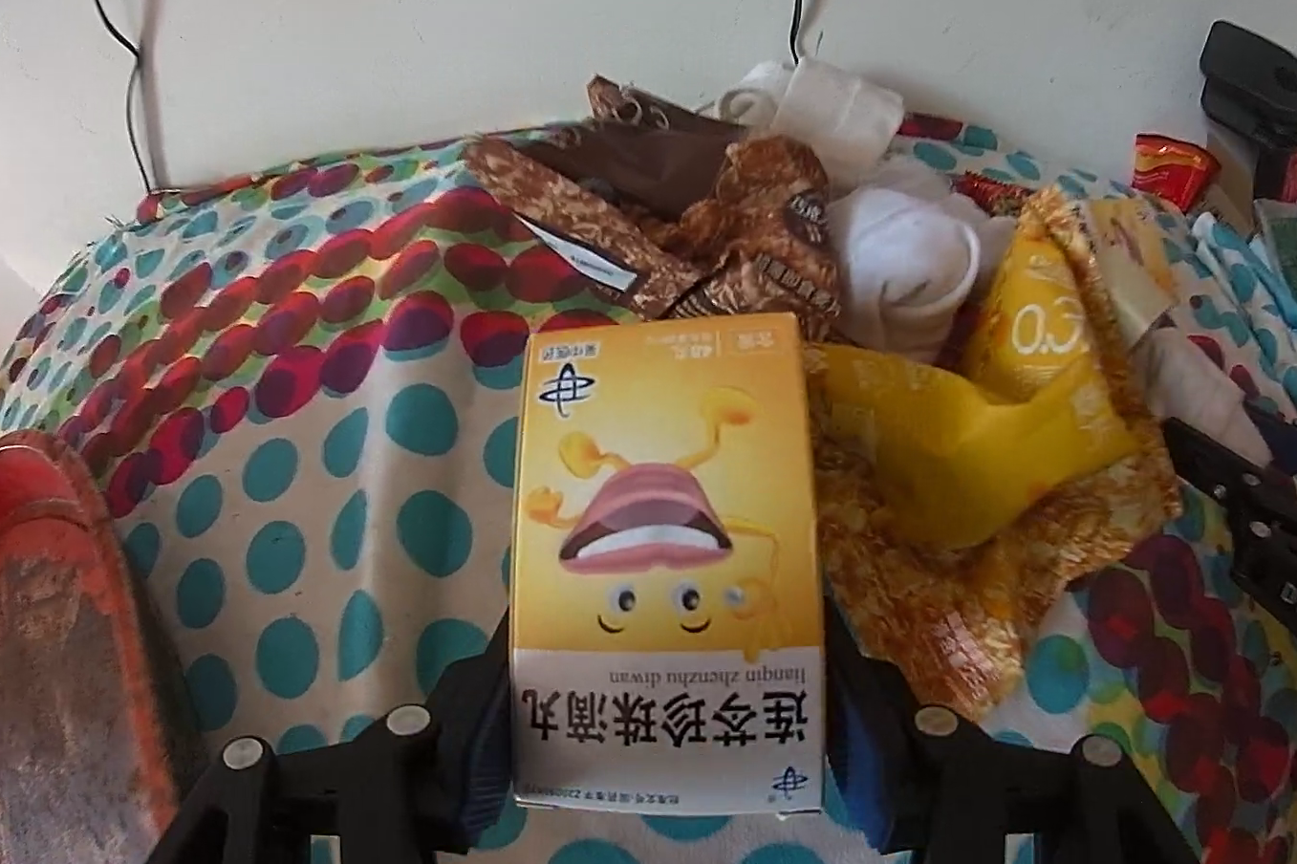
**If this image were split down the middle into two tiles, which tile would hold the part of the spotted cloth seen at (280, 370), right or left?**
Left

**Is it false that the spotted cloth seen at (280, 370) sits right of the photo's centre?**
Yes

